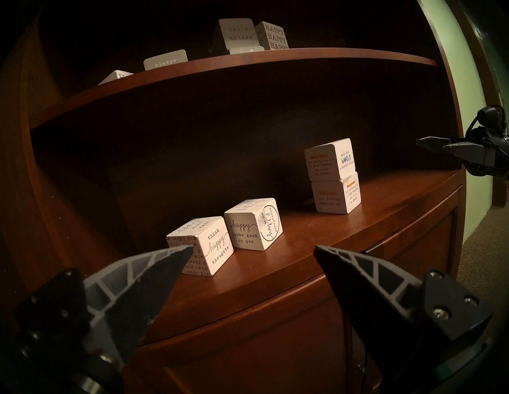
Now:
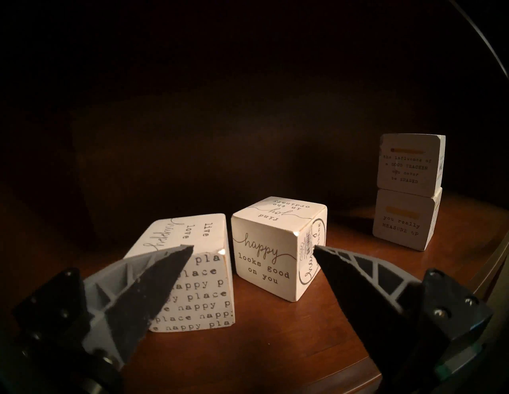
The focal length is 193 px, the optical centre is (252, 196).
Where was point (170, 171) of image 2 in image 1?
[182, 198]
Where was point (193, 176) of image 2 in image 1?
[198, 198]
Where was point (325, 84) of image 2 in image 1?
[273, 119]
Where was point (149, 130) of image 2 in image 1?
[164, 174]
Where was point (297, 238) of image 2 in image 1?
[254, 214]
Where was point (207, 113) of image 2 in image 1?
[199, 156]
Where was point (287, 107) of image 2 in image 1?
[250, 141]
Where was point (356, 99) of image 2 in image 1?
[298, 123]
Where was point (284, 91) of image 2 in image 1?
[246, 131]
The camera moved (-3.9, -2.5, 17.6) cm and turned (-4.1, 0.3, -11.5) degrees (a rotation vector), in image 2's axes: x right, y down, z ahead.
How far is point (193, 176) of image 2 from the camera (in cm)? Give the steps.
In image 1: (198, 198)
Lens distortion: small
With the camera's turn undone = (198, 198) rotated by (4.1, -0.3, 11.5) degrees = (199, 173)
Parallax in x = 199 - 193 = 6 px, too small to triangulate
Depth ~ 34.2 cm
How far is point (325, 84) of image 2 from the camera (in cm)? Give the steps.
In image 1: (273, 119)
Lens distortion: too large to triangulate
Depth ~ 35.5 cm
